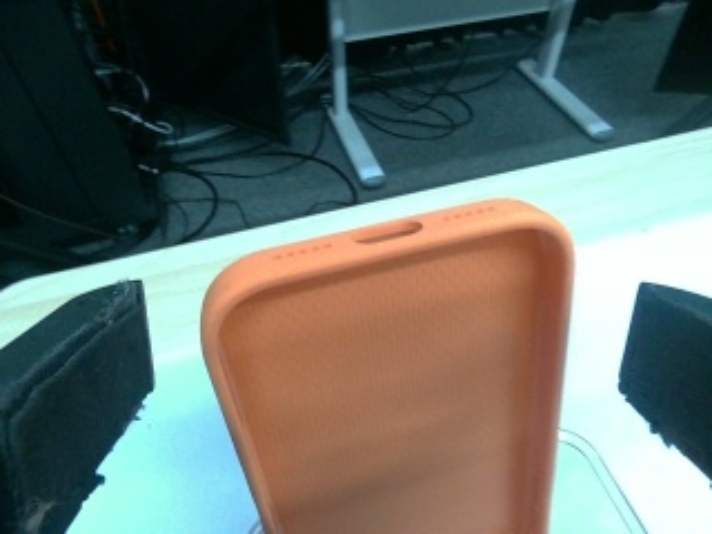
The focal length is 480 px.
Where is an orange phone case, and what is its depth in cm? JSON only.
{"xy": [383, 328], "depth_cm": 9.7}
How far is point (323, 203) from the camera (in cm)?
134.2
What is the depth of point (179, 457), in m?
0.224
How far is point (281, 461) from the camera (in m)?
0.109
